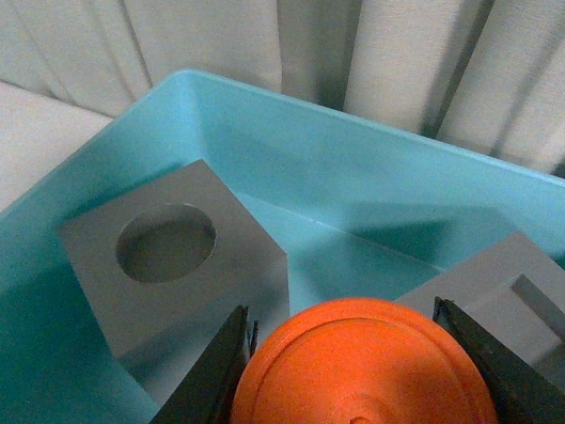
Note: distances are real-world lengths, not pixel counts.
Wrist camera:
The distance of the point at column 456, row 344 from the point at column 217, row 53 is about 0.269 meters.
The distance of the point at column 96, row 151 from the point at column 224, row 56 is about 0.109 meters.
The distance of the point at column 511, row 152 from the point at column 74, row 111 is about 0.402 meters.
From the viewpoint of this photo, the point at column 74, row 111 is 0.438 meters away.
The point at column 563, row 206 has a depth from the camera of 0.234 meters.
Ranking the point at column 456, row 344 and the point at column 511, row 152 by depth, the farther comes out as the point at column 511, row 152.
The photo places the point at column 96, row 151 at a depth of 0.257 meters.
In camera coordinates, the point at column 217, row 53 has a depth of 0.298 meters.
